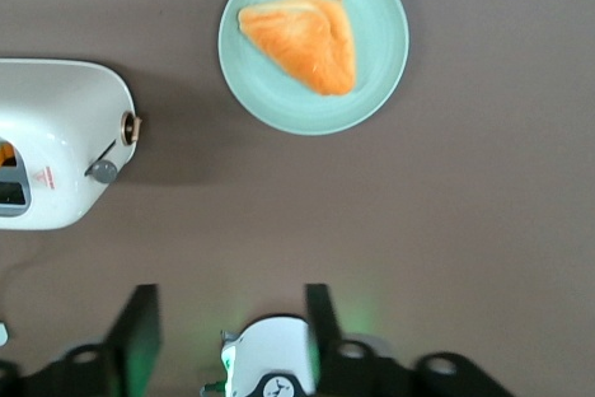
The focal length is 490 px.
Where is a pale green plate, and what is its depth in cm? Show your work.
Pixel: (270, 94)
Opposite edges: (219, 41), (408, 41)
Span in pixels = 408 - 219 = 189 px
True span ≈ 20.2 cm
Distance = focal length × true span / span in pixels = 490 × 20.2 / 189 = 52.4 cm
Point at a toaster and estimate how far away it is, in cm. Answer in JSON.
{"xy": [66, 118], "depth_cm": 45.2}
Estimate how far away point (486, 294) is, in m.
0.66
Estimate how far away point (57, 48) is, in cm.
56.7
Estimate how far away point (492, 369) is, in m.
0.71
